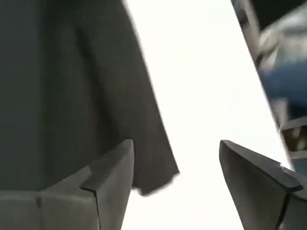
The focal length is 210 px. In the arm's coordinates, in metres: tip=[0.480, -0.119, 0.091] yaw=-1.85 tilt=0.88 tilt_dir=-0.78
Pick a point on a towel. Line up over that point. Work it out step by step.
Towel: pixel (62, 89)
Where the gripper would land: (122, 172)
Offset right in the picture ≈ -0.058 m
Offset up in the picture ≈ 0.061 m
Picture right, in the arm's axes = (cos(yaw), sin(yaw)) = (cos(-1.85), sin(-1.85)) = (-0.276, -0.961)
Picture up, in the arm's axes = (-sin(yaw), cos(yaw)) = (0.961, -0.276)
Move = offset right * picture right + offset up * picture up = -0.058 * (-0.276, -0.961) + 0.061 * (0.961, -0.276) = (0.075, 0.039) m
Goal = tip + move = (0.480, -0.119) + (0.075, 0.039) = (0.555, -0.080) m
Distance to move = sqrt(0.075^2 + 0.039^2) = 0.085 m
Already lined up (within 0.02 m)? 0.085 >= 0.02, so no
